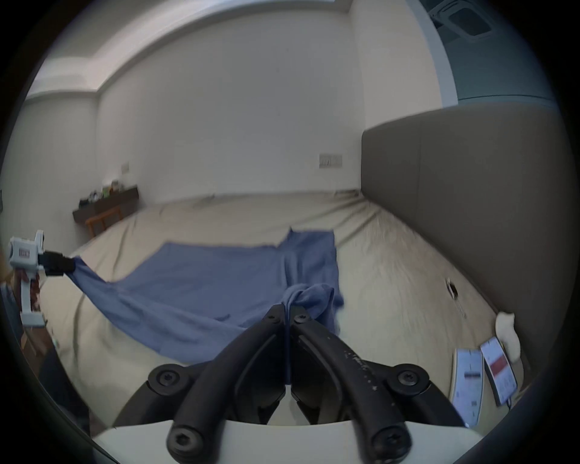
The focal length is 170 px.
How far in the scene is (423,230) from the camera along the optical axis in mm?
523

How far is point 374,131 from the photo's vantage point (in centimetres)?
84.6

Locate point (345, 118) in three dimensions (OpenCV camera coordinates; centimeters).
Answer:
(42.6, -87.8, 109.4)

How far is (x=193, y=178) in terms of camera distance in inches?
52.02

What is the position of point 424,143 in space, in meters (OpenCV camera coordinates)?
(0.492, -0.328, 0.443)

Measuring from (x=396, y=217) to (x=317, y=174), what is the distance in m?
0.743

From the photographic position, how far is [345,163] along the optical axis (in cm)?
124.3

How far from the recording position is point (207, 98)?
1.027 meters

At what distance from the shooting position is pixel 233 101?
105.2 cm

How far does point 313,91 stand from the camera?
1015 mm

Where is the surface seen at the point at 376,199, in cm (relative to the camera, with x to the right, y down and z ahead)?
(52.9, -20.4, 95.5)

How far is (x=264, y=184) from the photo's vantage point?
52.89 inches

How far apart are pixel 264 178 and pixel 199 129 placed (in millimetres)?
725

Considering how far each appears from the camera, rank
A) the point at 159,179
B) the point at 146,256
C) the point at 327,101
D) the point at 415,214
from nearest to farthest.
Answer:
1. the point at 146,256
2. the point at 415,214
3. the point at 327,101
4. the point at 159,179

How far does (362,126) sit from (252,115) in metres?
0.864

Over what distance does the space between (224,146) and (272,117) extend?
0.448 meters

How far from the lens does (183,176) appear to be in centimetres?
131.3

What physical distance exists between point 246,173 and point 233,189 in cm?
17.7

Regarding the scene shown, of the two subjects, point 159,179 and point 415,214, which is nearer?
point 415,214

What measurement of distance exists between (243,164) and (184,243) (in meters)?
0.907

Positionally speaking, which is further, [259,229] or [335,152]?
[335,152]

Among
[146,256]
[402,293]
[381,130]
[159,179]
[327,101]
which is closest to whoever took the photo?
[402,293]

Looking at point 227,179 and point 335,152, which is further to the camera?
point 227,179
